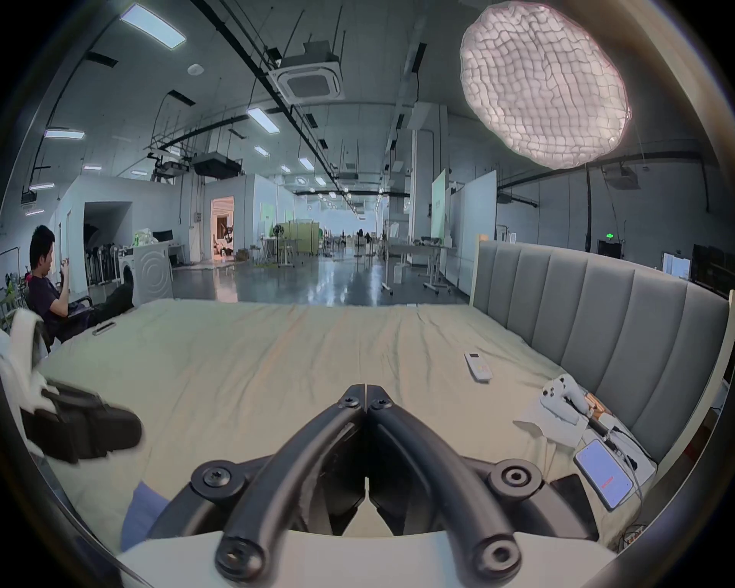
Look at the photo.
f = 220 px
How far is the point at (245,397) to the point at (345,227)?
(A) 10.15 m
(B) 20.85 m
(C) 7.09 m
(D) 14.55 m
C
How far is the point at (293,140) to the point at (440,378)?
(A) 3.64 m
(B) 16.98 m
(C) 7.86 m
C
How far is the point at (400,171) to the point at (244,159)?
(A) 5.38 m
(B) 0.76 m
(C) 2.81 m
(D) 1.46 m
A
